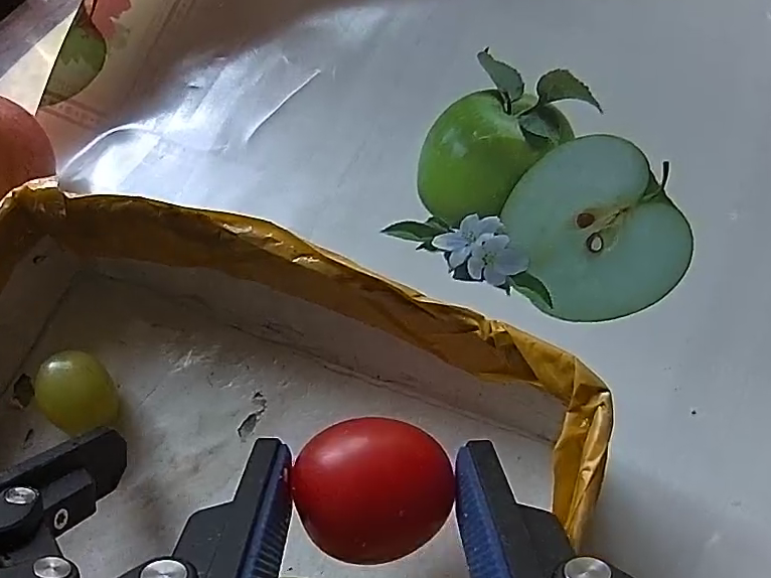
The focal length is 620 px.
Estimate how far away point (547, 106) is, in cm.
18.9
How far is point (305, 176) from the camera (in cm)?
20.8
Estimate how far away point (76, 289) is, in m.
0.202
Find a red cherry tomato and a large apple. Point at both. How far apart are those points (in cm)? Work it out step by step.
Red cherry tomato: at (371, 483), depth ≈ 10.9 cm
Large apple: at (606, 243), depth ≈ 17.0 cm
Difference across the image ≈ 8.4 cm
Depth difference = 17.0 - 10.9 = 6.1 cm
Straight-line distance = sqrt(difference across the image^2 + depth difference^2) = sqrt(8.4^2 + 6.1^2) = 10.4 cm
